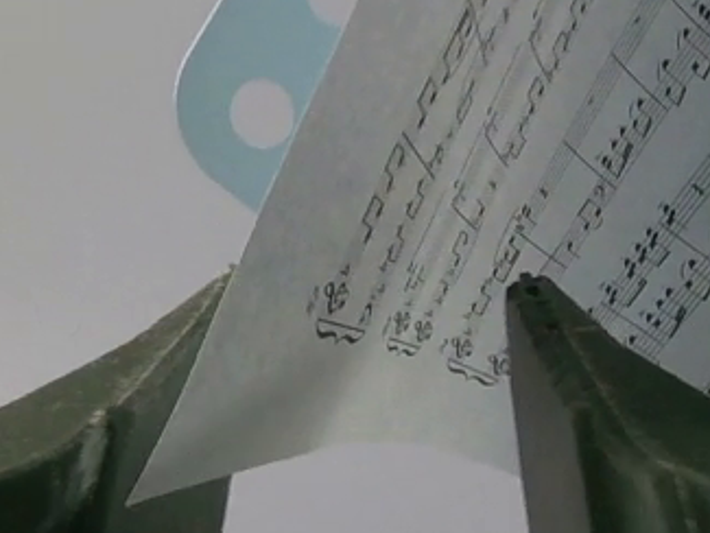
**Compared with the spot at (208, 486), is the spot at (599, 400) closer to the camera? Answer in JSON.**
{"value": true}

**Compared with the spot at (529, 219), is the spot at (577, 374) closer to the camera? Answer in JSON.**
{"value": true}

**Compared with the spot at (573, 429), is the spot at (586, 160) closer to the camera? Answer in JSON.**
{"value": false}

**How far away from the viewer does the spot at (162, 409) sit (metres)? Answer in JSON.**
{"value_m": 0.100}

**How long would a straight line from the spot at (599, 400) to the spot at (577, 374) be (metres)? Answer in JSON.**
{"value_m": 0.009}

